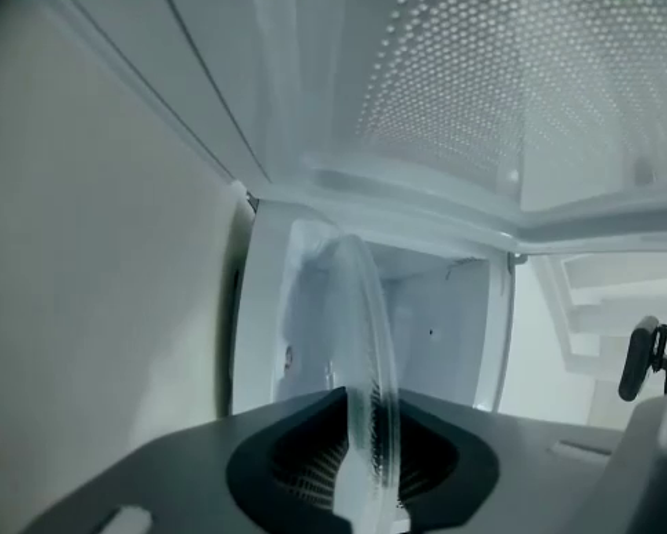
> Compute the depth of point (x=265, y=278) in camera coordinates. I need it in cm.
14.0cm
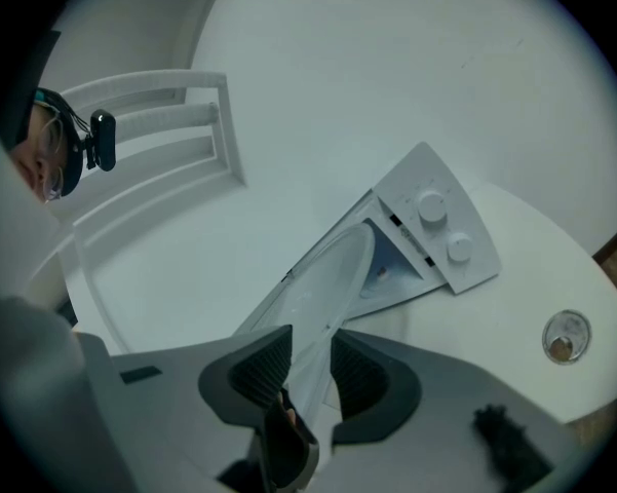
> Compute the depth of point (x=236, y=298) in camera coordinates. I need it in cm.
57.4cm
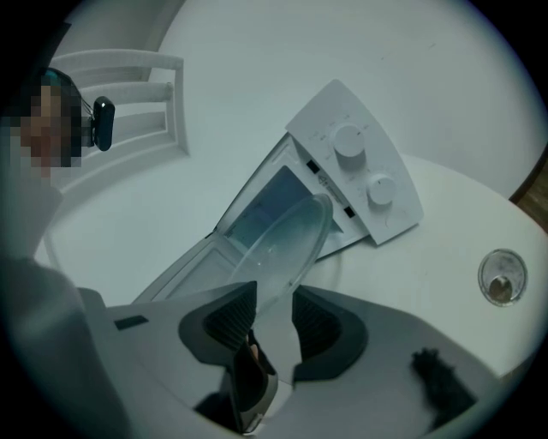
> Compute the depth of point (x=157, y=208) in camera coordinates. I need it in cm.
49.1cm
